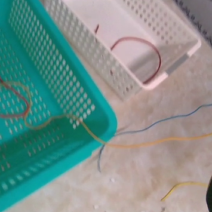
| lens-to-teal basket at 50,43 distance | 15 inches |
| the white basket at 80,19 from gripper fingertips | 15 inches |
